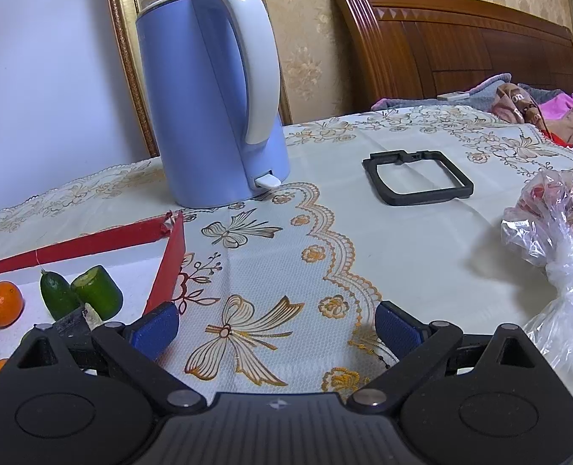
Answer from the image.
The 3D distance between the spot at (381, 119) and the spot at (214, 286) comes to 44 cm.
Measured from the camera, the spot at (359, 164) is 36 cm away.
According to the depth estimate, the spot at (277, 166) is 34 cm from the camera.
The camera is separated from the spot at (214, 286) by 22 cm.
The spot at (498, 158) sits 31 cm from the camera.
